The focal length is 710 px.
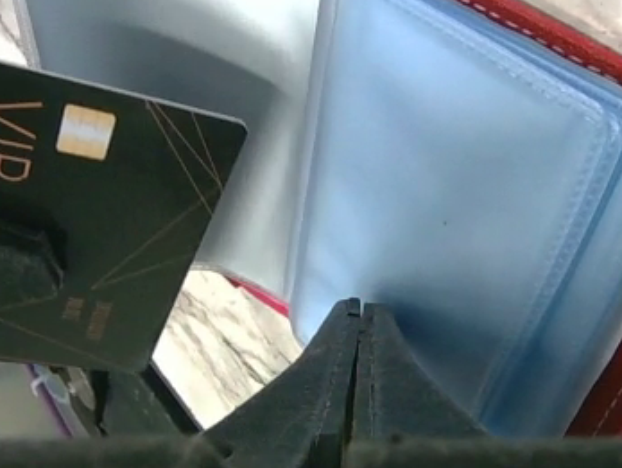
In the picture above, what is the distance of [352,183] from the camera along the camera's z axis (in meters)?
0.139

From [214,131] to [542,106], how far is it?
65mm

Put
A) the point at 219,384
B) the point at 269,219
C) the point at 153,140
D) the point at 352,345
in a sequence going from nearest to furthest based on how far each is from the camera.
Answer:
the point at 352,345
the point at 153,140
the point at 269,219
the point at 219,384

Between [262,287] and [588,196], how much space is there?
10.3cm

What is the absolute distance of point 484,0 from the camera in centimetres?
10.5

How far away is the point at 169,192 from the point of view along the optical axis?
0.145 meters

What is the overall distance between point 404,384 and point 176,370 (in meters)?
0.210

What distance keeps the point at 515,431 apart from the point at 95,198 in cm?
9.2

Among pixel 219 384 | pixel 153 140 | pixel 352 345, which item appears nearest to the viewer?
pixel 352 345

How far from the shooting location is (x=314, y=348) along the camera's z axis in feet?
0.378

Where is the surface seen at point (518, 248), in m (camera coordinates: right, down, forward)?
(0.033, 0.002, 0.109)

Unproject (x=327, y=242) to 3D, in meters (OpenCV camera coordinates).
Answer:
(0.004, 0.002, 0.154)

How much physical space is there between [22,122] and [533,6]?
91 mm

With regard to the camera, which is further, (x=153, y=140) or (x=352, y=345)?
(x=153, y=140)

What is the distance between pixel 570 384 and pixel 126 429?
0.312m

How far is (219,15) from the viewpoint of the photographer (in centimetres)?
14.2

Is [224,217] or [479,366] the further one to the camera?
[224,217]

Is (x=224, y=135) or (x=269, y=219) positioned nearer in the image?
(x=224, y=135)

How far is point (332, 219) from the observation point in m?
0.148

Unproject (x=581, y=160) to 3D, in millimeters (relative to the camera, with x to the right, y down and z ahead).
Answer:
(37, -10, 93)

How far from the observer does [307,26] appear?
134mm

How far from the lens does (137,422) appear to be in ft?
1.198

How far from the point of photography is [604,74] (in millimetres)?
94
